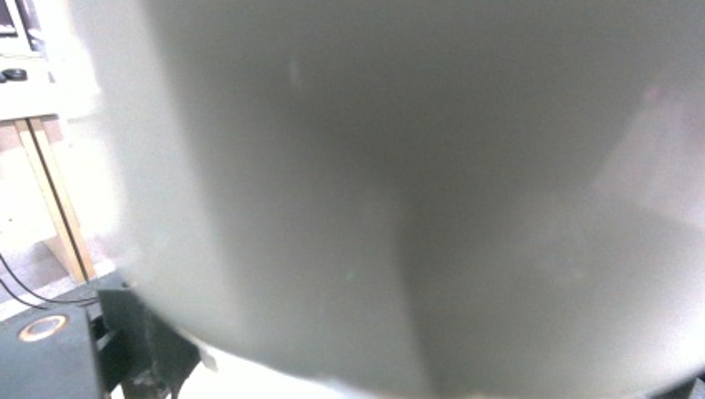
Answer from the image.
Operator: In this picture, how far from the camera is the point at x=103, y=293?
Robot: 70 mm
